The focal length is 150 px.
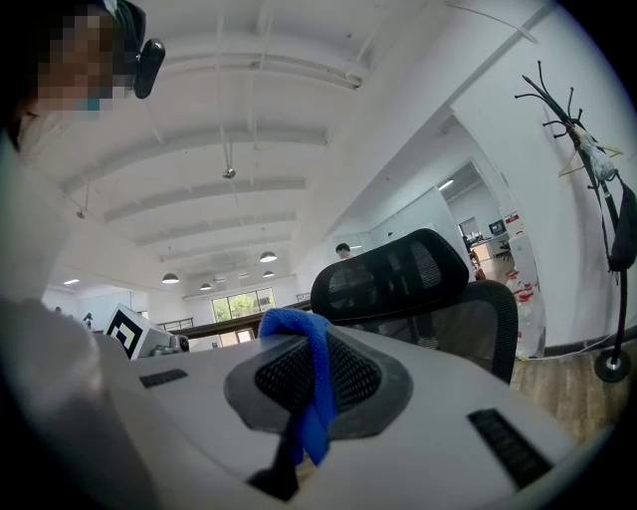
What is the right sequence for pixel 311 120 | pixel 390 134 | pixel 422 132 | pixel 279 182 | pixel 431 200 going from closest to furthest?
pixel 422 132
pixel 390 134
pixel 311 120
pixel 431 200
pixel 279 182

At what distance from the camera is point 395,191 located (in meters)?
3.610

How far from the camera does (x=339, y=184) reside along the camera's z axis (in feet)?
8.183

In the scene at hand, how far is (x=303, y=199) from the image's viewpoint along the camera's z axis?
170.26 inches

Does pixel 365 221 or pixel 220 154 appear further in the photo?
pixel 365 221

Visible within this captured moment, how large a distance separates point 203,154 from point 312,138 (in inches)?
81.98

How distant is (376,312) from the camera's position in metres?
0.329

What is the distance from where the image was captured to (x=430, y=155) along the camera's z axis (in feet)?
8.085

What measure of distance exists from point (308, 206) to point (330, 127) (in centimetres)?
210.2

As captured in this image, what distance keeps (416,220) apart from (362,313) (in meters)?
3.778

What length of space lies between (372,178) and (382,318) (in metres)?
1.908

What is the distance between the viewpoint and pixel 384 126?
137.8cm

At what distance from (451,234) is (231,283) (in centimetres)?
784.6

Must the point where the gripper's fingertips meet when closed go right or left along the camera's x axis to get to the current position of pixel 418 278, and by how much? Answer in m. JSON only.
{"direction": "right", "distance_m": 0.207}

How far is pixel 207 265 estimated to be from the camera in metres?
5.541

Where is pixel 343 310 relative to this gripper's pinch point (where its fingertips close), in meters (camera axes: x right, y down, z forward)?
(0.061, 0.092, 0.262)

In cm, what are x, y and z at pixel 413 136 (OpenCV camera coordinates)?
(90.3, -115.5, 114.2)

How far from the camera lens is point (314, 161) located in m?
3.158

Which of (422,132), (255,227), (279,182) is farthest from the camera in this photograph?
(255,227)

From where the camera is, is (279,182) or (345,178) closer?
(345,178)

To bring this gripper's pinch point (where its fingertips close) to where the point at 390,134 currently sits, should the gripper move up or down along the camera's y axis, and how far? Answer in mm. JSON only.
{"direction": "up", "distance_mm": 1380}

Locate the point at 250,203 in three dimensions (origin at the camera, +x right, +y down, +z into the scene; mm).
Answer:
(-1961, -1348, 3766)

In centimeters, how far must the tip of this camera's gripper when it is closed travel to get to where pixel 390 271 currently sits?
28.1

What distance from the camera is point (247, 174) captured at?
2.929 metres

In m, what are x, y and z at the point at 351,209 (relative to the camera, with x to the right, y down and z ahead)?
(0.510, -0.758, 2.541)

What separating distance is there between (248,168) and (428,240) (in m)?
3.560

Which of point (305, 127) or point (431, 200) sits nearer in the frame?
point (305, 127)
